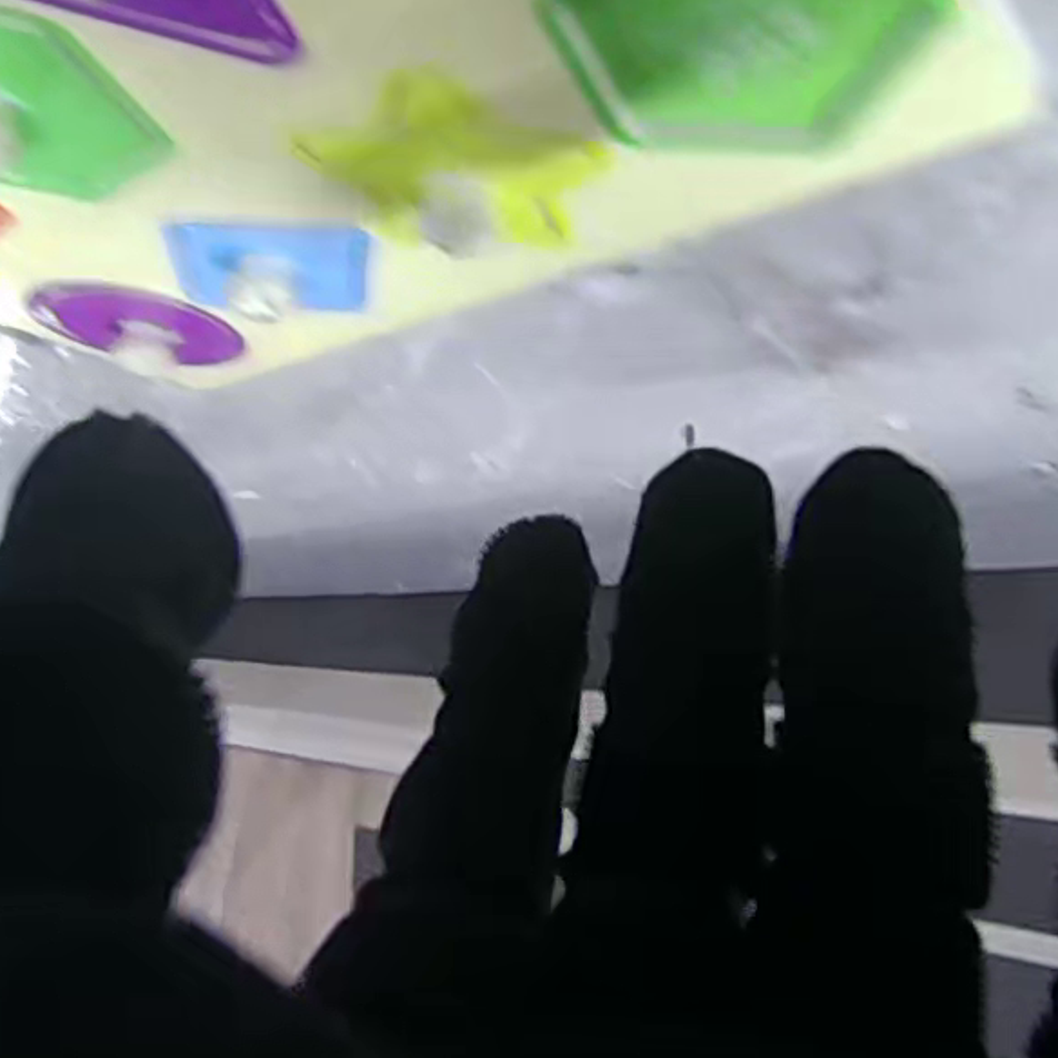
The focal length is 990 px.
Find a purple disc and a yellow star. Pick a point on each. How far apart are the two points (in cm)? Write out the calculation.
Purple disc: pixel (84, 308), depth: about 22.3 cm
Yellow star: pixel (455, 173), depth: about 16.1 cm
Offset across the image: about 8.9 cm
Depth offset = 22.3 - 16.1 = 6.2 cm
Distance = sqrt(offset across the image^2 + depth offset^2) = sqrt(8.9^2 + 6.2^2) = 10.8 cm
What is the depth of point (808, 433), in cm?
28.6
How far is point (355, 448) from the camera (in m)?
0.332
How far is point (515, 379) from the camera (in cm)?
26.4
